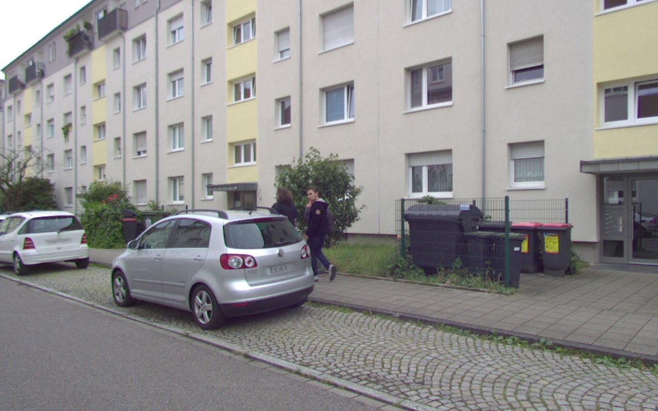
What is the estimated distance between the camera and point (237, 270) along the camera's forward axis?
6.21 meters

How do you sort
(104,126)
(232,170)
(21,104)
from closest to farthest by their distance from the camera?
(232,170) < (104,126) < (21,104)

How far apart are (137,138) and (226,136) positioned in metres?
9.75

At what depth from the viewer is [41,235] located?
41.5ft

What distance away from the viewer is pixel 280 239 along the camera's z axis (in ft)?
21.6

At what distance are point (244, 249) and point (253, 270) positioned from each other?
29cm

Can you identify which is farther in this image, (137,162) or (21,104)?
(21,104)

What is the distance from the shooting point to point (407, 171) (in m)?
15.2

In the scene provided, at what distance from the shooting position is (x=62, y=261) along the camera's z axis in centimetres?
1306

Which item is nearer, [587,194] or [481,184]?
[587,194]

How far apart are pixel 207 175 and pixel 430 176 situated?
12.6m

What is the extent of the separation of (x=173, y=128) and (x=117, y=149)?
7030mm

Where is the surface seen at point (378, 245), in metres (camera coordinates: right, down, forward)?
(1.44, 1.11, 13.48)

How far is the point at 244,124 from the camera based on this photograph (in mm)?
21194

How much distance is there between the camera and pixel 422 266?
30.4ft

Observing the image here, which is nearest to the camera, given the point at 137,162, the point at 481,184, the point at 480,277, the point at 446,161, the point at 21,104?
the point at 480,277

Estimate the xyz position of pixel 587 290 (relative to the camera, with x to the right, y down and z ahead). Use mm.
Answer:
(4303, 1375, 7607)

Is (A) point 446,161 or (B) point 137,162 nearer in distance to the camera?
(A) point 446,161

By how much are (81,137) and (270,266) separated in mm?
33451

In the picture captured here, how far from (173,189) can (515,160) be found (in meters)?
19.1

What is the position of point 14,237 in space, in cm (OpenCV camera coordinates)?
(-808, 81, 1273)

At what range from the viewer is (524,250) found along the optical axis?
25.9 ft

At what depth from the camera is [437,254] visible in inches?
344
